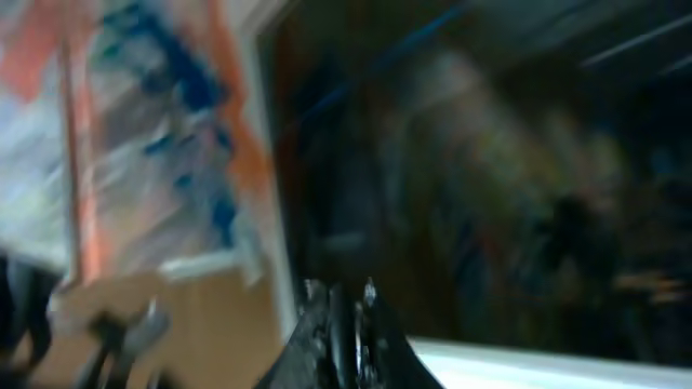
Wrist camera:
Comparing the spot at pixel (133, 286) with the spot at pixel (391, 214), the object at greater depth is the spot at pixel (391, 214).
In this image, the depth of the spot at pixel (366, 165) is roughly 1381 mm.
Going straight from the spot at pixel (133, 286) to the spot at pixel (67, 118) covers 419 mm.
The range from the camera to the spot at pixel (220, 351) is 860 mm.
Between the spot at pixel (350, 176) and the spot at pixel (67, 118), the one lying at greater depth is the spot at pixel (350, 176).
